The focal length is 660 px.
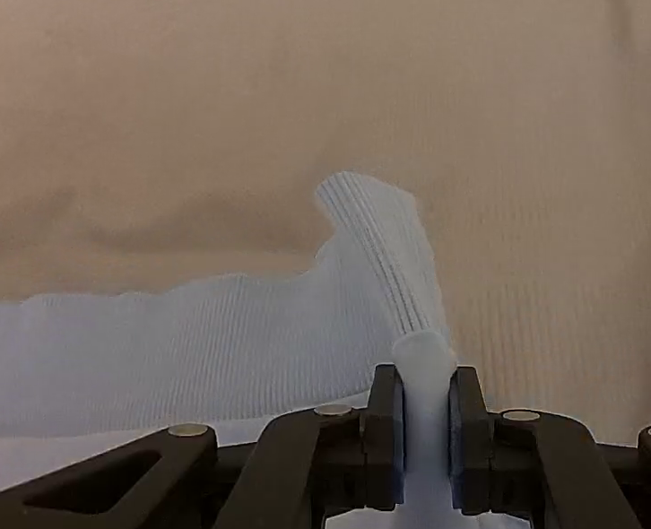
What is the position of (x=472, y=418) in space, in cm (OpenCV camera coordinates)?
(2.3, 2.5, 10.4)

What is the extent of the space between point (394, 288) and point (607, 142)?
0.14 metres

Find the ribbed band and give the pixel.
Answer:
(78,351)

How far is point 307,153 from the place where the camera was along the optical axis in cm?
29.0

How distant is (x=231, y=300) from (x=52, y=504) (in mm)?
143

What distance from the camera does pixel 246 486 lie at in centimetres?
8.3

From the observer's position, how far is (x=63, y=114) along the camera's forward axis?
36.5 cm

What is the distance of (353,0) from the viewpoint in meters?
0.36

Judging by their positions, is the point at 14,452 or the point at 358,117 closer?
the point at 14,452

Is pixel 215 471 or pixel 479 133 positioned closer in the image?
pixel 215 471

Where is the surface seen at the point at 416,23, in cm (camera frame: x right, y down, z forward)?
(4.4, -12.3, 32.7)

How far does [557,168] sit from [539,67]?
6.2 centimetres

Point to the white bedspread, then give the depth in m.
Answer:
(616, 73), 0.260 m

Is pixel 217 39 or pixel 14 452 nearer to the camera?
pixel 14 452

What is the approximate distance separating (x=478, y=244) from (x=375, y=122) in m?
0.09

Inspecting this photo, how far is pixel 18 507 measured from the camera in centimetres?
7.3

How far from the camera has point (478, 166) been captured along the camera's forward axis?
0.26 m

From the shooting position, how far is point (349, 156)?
0.922ft

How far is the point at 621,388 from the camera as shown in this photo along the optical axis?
0.18 metres
